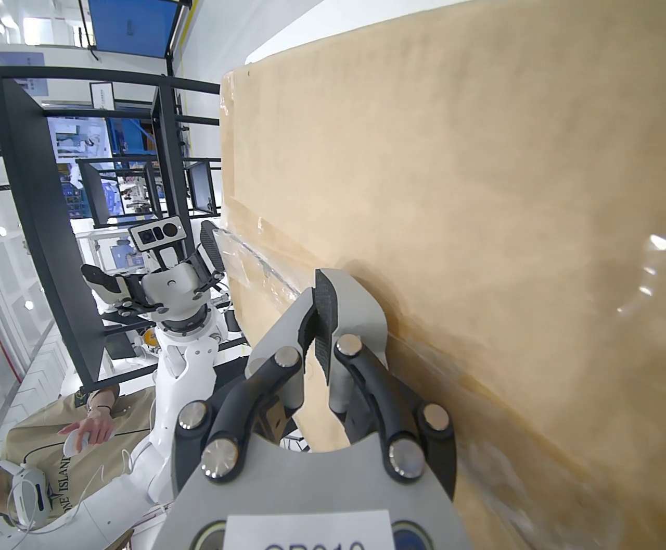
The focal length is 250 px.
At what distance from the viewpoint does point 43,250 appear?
539mm

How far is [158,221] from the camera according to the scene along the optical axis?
1.088 ft

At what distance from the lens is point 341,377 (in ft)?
0.269

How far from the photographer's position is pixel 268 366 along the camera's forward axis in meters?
0.080

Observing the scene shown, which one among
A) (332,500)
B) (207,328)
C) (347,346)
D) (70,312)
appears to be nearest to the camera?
(332,500)

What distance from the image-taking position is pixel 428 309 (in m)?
0.098

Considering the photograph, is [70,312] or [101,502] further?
[70,312]

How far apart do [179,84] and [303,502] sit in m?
0.794

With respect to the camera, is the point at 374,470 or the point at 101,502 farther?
the point at 101,502

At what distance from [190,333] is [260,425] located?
0.324 metres

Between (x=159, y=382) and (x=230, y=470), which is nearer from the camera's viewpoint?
(x=230, y=470)

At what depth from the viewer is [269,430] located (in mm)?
77

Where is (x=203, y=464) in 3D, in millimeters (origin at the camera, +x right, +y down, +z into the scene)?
(-25, 41, 53)

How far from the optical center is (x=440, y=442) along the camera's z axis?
0.201 ft

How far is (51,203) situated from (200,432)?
0.891 metres

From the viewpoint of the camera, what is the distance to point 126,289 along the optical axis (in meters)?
0.249

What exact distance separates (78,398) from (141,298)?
78.9cm

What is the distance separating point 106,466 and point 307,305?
0.879 metres

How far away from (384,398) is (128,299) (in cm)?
27.4

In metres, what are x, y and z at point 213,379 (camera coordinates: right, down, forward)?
(-0.180, 0.182, 0.418)

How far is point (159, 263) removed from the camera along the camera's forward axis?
338 mm

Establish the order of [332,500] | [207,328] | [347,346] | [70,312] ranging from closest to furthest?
[332,500], [347,346], [207,328], [70,312]

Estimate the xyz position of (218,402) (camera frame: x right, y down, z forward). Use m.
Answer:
(-0.031, 0.040, 0.075)
